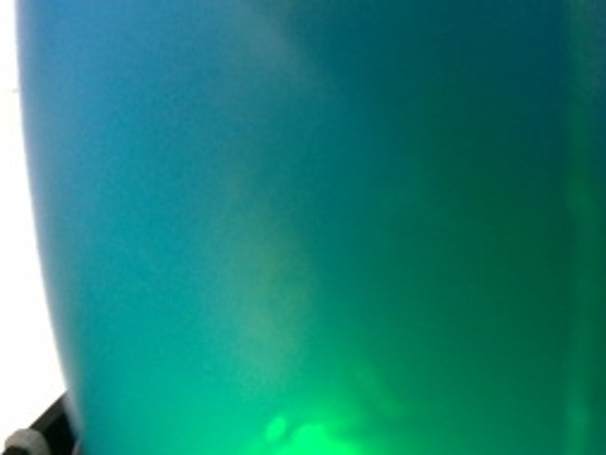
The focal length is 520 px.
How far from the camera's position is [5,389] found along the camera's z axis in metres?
0.189

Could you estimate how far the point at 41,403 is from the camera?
18.5cm

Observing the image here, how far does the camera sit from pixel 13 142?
0.803 ft

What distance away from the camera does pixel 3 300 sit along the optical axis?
207mm

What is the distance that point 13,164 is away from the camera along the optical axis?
0.783 feet
